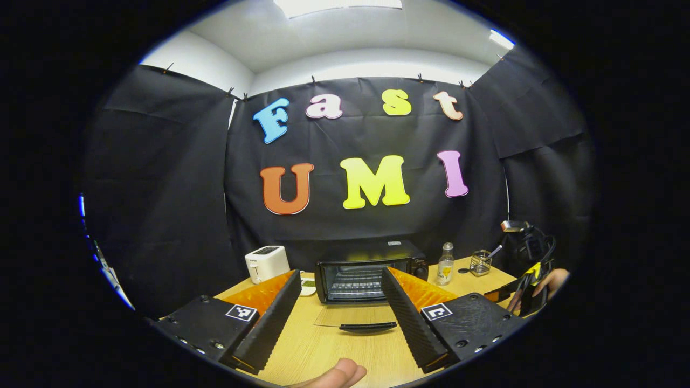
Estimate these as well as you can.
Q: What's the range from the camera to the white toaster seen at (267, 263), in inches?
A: Close to 23.4in.
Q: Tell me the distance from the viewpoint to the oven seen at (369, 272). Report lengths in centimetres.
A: 63.6cm.
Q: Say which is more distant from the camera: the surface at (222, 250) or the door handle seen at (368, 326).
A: The surface at (222, 250) is more distant.
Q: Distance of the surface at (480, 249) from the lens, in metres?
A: It's about 0.712m away.
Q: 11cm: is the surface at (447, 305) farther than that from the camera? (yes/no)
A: No.
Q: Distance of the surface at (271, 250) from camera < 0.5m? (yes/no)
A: No.
